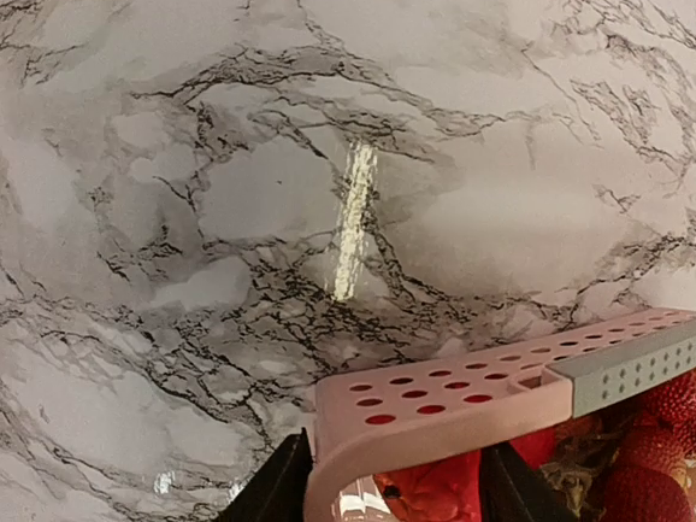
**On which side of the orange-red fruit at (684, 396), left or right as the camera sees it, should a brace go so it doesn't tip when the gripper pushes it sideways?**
right

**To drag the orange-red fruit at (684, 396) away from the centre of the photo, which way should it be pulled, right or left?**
right

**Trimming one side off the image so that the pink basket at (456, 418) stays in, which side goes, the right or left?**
left

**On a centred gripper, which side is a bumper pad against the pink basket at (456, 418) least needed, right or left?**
left

